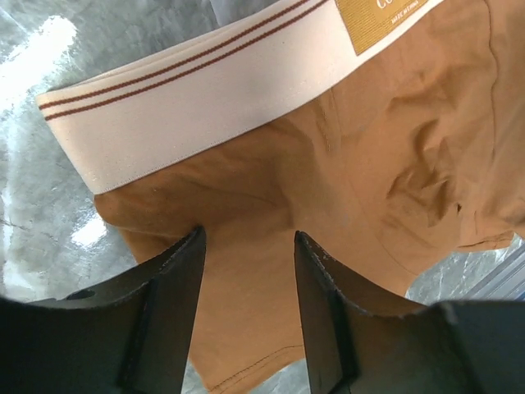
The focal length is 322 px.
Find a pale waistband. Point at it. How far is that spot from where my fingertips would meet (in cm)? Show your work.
Where the fingertips would meet: pixel (248, 237), depth: about 14.9 cm
Pale waistband: pixel (189, 107), depth: about 12.1 cm
Forward = object depth - fingertip depth = 12.1 - 14.9 = -2.8 cm
Right of the fingertips: about -2.1 cm
Down from the fingertips: about -5.2 cm
Distance = sqrt(forward^2 + right^2 + down^2) = sqrt((-2.8)^2 + (-2.1)^2 + (-5.2)^2) = 6.3 cm
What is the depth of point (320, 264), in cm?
10.0
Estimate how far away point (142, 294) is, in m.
0.07
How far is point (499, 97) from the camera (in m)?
0.18
